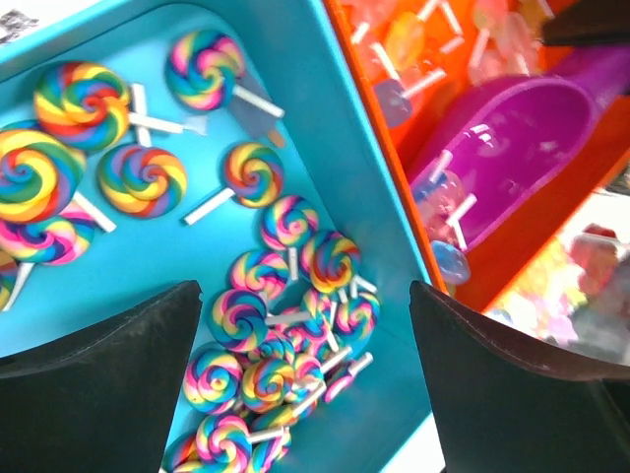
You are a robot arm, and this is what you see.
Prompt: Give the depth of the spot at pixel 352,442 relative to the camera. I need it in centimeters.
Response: around 17.6 cm

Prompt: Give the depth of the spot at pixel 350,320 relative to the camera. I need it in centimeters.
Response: around 19.6 cm

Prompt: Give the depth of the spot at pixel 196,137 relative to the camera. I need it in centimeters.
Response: around 14.1 cm

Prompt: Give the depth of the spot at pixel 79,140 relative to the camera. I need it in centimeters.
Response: around 11.2 cm

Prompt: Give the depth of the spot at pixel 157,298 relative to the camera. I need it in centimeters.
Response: around 12.3 cm

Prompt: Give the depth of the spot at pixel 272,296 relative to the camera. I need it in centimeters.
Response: around 17.0 cm

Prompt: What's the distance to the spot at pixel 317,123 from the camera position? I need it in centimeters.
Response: around 13.3 cm

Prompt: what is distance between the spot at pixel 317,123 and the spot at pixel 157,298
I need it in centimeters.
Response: around 7.8 cm

